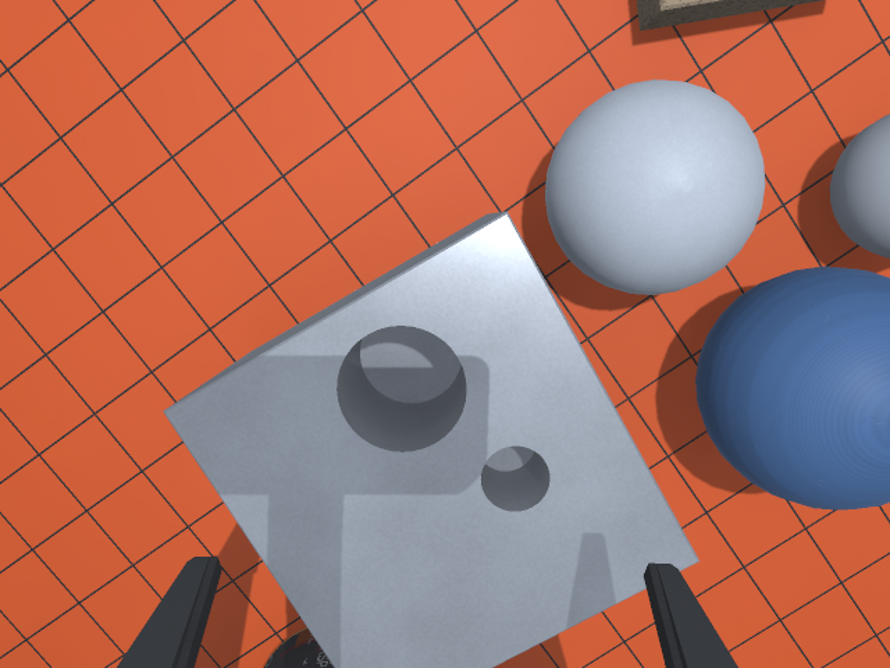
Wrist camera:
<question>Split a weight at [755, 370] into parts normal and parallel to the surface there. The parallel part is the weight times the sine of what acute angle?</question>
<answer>62°.</answer>
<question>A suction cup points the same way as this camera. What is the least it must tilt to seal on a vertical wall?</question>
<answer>80°.</answer>
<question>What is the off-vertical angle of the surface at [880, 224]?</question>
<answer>27°.</answer>
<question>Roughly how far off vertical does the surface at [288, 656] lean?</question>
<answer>0°.</answer>
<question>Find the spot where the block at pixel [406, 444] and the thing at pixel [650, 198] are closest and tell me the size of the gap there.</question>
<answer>1.2 cm.</answer>
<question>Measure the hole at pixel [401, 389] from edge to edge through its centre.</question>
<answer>2.9 cm.</answer>
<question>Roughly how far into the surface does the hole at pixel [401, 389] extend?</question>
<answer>4.1 cm.</answer>
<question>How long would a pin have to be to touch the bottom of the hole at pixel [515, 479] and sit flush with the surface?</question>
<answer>2.5 cm.</answer>
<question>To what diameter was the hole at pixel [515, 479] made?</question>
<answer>1.6 cm.</answer>
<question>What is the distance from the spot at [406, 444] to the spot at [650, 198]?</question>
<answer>8.1 cm.</answer>
